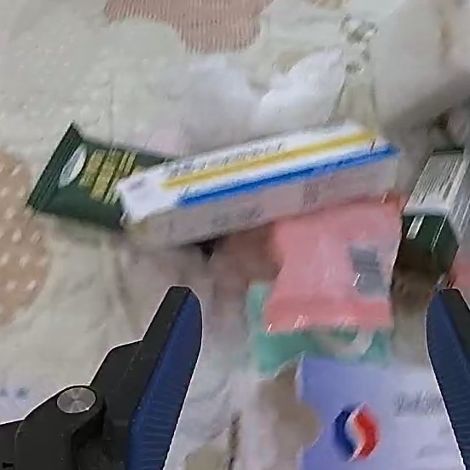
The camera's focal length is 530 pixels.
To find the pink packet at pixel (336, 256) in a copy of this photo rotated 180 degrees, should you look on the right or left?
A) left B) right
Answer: A) left
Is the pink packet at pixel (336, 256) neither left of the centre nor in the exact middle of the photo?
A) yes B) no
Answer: A) yes
